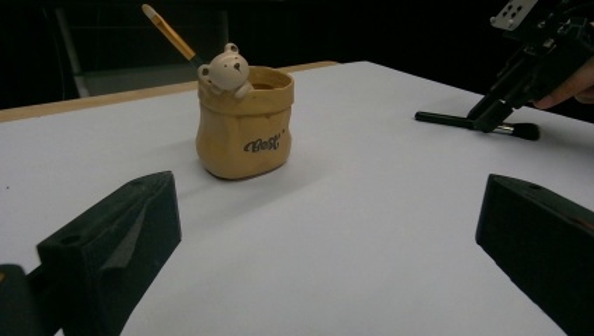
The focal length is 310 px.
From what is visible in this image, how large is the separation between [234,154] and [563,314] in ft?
0.693

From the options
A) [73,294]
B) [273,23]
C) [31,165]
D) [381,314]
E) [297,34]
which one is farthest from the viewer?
[273,23]

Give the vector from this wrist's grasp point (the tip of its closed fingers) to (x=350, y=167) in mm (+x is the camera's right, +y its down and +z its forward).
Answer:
(42, -8, 181)

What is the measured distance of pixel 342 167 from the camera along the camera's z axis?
0.294 meters

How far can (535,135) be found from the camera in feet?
1.236

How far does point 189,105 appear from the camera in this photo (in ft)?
1.276

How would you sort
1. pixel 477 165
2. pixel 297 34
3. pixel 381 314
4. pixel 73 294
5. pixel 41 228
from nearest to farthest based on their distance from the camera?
pixel 73 294 → pixel 381 314 → pixel 41 228 → pixel 477 165 → pixel 297 34

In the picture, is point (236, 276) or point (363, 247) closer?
point (236, 276)

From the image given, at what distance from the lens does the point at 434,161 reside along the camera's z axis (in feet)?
1.042

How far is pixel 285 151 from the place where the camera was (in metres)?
0.273

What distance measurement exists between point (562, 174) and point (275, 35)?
1.716 m

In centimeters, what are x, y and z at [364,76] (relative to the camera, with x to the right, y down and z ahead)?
(12.9, -17.7, 58.3)

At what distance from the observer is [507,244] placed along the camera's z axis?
0.078 meters

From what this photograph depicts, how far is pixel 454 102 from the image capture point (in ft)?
1.583

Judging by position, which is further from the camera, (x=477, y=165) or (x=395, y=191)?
(x=477, y=165)

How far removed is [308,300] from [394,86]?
46.3 cm

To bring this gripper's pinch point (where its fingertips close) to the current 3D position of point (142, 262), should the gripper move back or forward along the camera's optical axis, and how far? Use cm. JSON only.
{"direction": "back", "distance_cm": 4.1}

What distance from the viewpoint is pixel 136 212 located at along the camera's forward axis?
0.071m

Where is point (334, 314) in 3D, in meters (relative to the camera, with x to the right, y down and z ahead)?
(0.020, 0.078, 0.163)

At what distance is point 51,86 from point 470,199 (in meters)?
1.778

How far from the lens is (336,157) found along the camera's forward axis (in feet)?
1.012

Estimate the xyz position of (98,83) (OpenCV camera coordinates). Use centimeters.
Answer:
(-96.9, -41.5, 147.1)

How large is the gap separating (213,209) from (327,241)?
87 mm

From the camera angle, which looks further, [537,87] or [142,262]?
[537,87]

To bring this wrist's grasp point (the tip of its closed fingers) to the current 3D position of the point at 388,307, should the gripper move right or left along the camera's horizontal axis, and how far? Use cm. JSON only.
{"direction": "right", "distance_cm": 4.1}

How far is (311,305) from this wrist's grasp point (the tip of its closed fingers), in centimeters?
8.6

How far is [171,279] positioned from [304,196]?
0.380 ft
